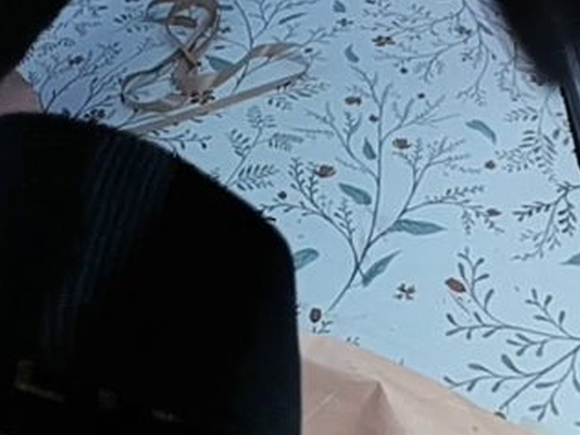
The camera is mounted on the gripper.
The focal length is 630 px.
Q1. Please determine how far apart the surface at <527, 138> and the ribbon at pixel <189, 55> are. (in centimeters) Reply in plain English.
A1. The ribbon at pixel <189, 55> lies at a distance from the surface at <527, 138> of about 26.0 centimeters.

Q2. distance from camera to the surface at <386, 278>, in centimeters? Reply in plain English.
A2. From the lens, the surface at <386, 278> is about 30.2 centimeters away.

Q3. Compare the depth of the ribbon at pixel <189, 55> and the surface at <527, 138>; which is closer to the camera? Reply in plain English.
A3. Comparing the ribbon at pixel <189, 55> with the surface at <527, 138>, the nearer to the camera is the surface at <527, 138>.

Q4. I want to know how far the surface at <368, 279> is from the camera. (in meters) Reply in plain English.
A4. The depth of the surface at <368, 279> is 0.302 meters.

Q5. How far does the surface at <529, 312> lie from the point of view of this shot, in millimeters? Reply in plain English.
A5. The surface at <529, 312> appears at a camera distance of 283 millimeters.

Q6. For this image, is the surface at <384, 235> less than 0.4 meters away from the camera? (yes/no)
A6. yes

